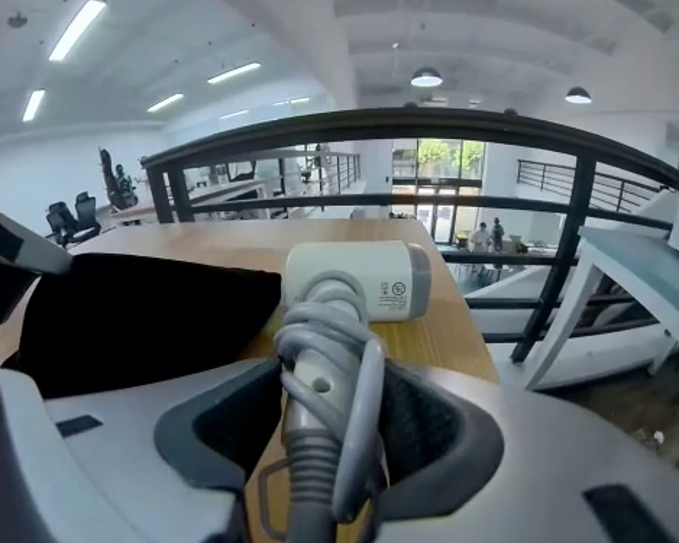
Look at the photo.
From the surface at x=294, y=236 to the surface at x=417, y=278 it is thirty centimetres.
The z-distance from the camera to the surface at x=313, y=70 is two hundred seventeen centimetres.
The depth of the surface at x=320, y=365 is nine centimetres.
